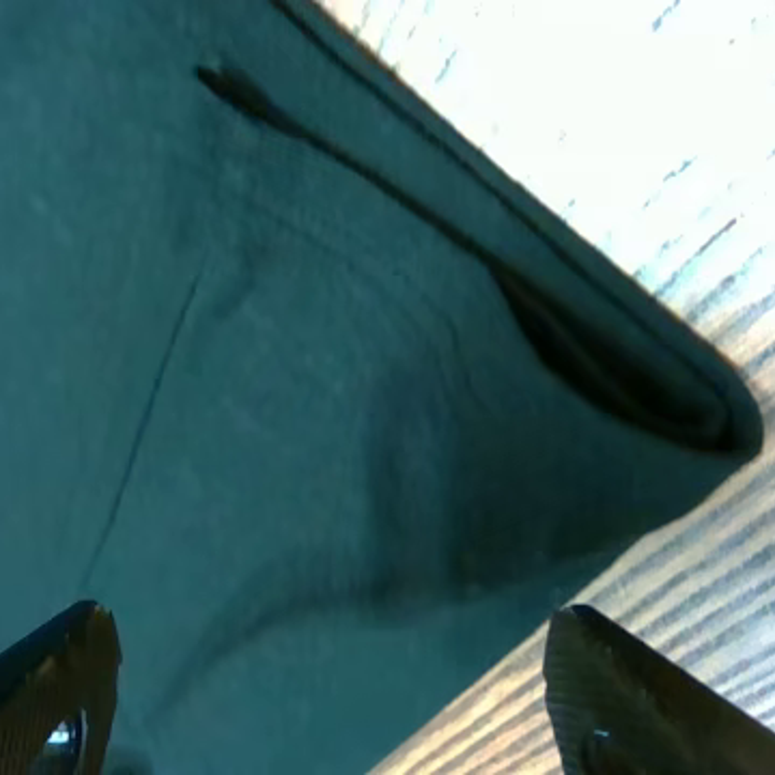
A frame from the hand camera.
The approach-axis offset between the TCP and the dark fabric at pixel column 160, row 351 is 100 millimetres.
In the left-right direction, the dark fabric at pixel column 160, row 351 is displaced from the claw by 45 millimetres to the left.
